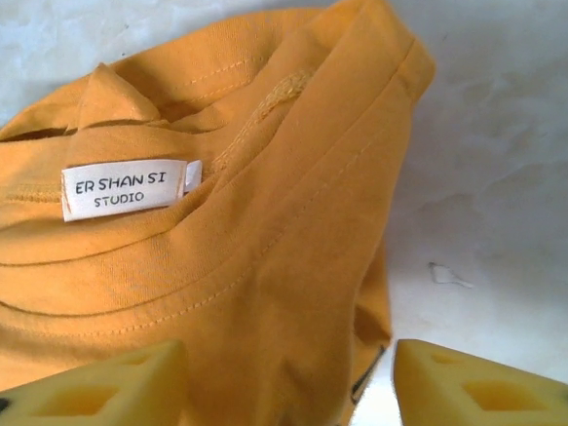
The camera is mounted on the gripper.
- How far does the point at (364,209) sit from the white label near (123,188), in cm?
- ~7.3 centimeters
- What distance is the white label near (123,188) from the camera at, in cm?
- It's 11.8 centimeters away.
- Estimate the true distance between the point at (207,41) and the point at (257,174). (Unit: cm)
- 5.9 centimeters
